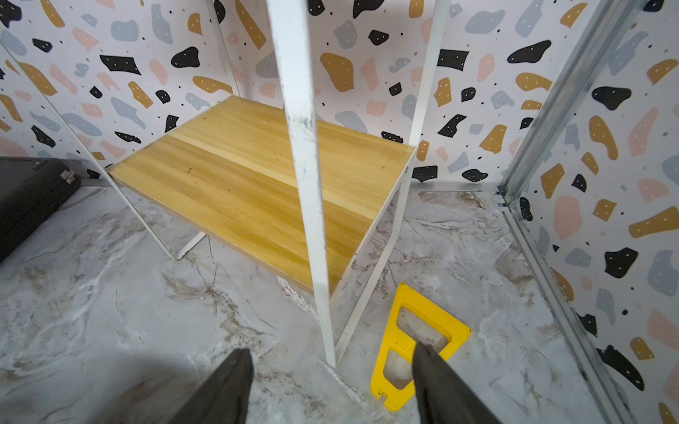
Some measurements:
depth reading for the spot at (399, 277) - 0.37 meters.
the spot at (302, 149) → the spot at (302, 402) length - 0.28 meters.
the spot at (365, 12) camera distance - 0.34 meters.
